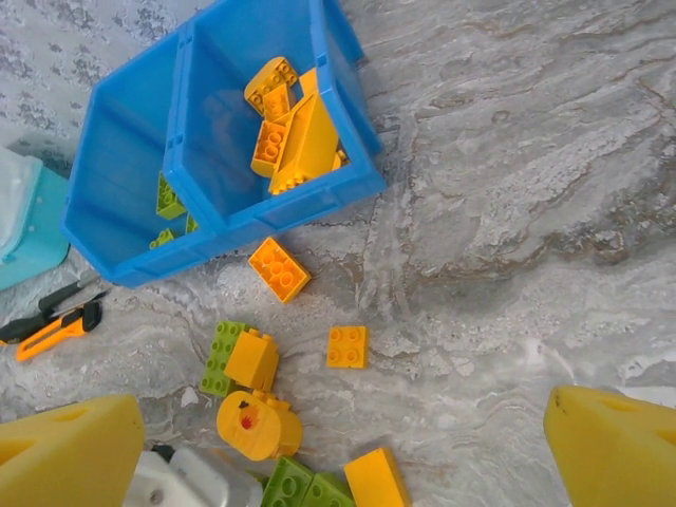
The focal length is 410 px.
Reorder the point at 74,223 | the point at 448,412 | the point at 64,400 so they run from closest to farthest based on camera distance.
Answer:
the point at 448,412 < the point at 74,223 < the point at 64,400

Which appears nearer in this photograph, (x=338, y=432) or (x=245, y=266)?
(x=338, y=432)

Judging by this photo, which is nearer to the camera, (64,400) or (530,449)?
(530,449)

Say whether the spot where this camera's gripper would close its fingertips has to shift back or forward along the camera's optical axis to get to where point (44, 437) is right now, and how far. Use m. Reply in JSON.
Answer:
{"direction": "back", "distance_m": 0.023}

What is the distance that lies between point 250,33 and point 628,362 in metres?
0.451

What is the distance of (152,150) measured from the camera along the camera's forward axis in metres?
0.531

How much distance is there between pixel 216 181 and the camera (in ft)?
1.222

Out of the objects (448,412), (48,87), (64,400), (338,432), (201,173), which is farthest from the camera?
(48,87)

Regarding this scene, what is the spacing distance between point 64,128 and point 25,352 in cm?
32.3

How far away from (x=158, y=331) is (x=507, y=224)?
0.362 m

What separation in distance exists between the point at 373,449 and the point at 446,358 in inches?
3.26

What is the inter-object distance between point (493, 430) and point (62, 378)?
487 mm

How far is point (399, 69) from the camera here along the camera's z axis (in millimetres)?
419

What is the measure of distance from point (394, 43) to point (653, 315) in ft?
1.143

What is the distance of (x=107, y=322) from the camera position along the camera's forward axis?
48.9 centimetres

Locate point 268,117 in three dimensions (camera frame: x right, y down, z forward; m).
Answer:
(-0.077, -0.149, 0.449)

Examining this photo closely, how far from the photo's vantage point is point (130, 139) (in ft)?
1.646

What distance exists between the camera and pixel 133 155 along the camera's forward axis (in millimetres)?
499

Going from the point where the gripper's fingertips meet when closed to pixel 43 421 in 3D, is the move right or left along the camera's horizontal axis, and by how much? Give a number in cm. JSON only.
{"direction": "left", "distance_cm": 5.6}

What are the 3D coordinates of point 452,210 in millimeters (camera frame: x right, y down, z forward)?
(91, -35, 332)

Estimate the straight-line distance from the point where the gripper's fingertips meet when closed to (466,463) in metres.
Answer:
0.210

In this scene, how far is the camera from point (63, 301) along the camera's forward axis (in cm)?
54.5

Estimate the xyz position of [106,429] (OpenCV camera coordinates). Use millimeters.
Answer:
(-46, 35, 81)

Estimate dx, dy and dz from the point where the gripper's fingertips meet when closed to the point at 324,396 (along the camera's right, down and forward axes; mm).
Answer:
(-13, 77, 231)

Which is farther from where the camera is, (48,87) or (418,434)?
(48,87)

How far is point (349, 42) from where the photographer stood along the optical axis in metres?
0.429

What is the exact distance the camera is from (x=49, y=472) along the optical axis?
6.6 centimetres
